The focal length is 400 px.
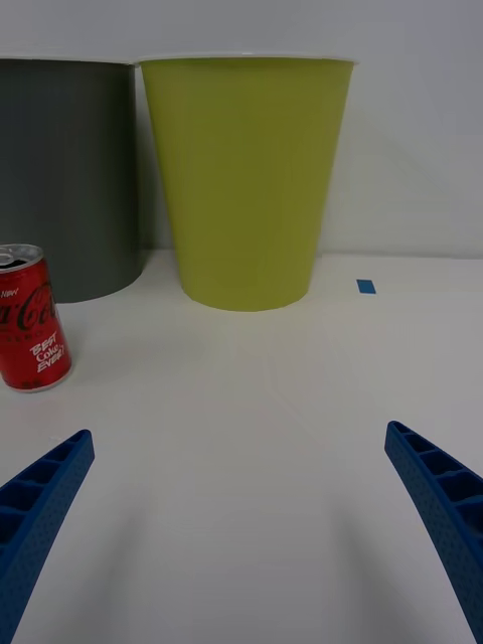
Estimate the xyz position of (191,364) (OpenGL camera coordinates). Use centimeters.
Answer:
(-4.2, -3.6, -34.2)

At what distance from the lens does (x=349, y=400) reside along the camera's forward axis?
30.4 centimetres

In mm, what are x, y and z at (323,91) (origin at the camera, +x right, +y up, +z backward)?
(67, 186, -315)

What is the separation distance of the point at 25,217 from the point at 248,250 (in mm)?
215

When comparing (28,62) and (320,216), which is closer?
(28,62)

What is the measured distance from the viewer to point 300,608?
0.183 m

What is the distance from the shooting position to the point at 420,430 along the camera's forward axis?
0.279 m

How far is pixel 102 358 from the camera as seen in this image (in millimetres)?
348

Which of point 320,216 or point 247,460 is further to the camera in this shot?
point 320,216

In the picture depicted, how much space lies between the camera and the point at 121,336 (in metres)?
0.379

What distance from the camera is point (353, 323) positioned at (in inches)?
15.84

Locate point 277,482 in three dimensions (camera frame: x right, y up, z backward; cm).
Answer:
(2.3, -9.8, -24.2)

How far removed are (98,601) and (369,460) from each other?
173mm

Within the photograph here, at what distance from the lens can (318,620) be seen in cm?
17.9

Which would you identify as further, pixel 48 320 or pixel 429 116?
pixel 429 116

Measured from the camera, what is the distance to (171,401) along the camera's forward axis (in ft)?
0.992

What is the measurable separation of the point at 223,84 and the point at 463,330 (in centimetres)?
31.7

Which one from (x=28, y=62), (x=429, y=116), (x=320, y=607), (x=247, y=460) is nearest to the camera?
(x=320, y=607)

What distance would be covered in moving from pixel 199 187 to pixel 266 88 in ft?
0.321

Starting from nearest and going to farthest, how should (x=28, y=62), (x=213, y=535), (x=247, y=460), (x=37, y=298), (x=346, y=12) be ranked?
(x=213, y=535)
(x=247, y=460)
(x=37, y=298)
(x=28, y=62)
(x=346, y=12)

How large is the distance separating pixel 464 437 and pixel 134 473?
225 millimetres

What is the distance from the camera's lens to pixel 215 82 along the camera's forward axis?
0.967ft

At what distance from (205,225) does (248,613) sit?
299 millimetres
